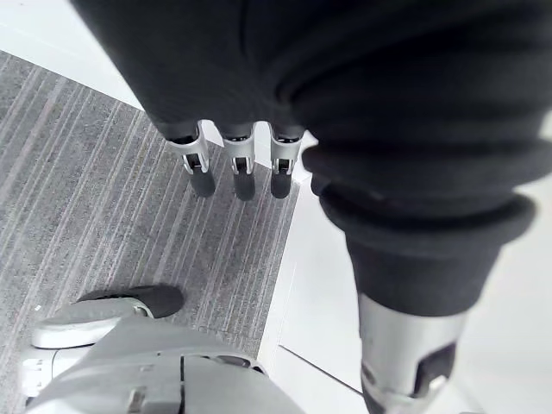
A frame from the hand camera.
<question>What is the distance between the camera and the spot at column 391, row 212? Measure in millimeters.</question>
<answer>approx. 62 millimeters</answer>
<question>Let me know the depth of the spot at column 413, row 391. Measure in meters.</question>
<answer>approx. 0.093 meters</answer>
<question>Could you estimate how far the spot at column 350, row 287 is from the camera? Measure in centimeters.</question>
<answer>approx. 39.7 centimeters</answer>
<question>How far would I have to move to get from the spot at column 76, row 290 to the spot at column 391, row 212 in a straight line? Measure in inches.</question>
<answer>approx. 23.0 inches</answer>
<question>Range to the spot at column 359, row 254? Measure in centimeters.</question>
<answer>approx. 7.6 centimeters</answer>
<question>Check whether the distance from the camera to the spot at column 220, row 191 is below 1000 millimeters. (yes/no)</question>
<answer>yes</answer>
